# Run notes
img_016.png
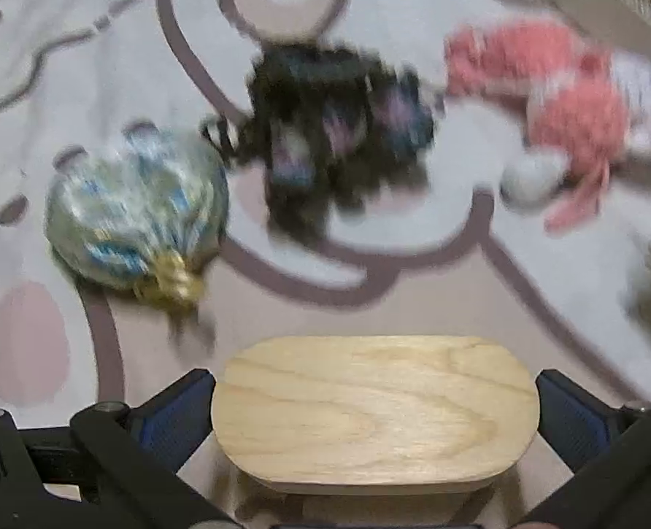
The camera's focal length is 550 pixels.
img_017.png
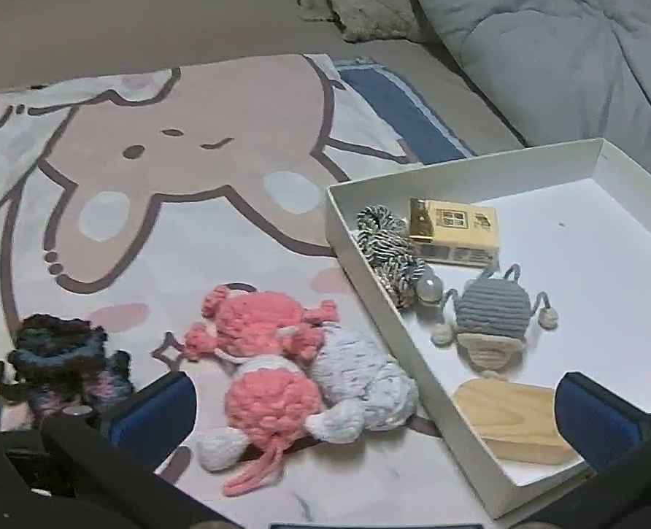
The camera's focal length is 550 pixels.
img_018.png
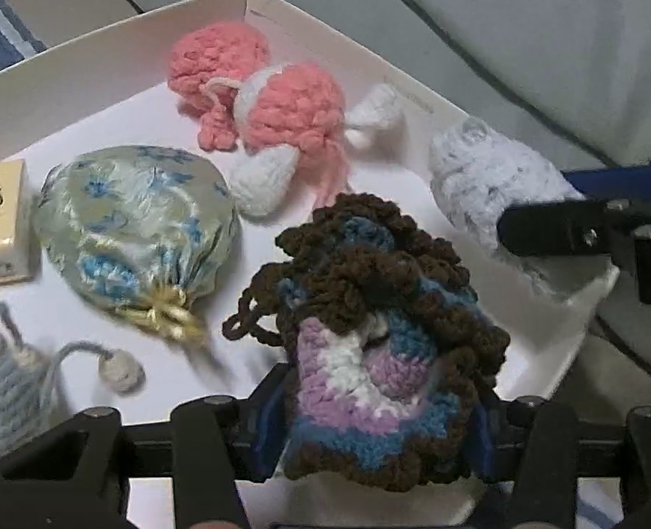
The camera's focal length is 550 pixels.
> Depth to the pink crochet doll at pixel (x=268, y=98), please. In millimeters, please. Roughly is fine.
239 mm
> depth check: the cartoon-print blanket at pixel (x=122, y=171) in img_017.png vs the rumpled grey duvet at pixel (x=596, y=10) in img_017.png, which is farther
The rumpled grey duvet
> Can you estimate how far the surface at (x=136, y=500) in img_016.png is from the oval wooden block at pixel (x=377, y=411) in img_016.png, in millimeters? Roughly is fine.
75 mm
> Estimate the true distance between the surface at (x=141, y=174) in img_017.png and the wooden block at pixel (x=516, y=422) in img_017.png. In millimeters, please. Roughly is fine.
385 mm
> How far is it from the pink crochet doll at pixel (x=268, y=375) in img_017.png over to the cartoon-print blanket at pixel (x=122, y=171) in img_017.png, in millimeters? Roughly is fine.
292 mm
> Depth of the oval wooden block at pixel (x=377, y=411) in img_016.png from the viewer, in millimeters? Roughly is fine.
133 mm
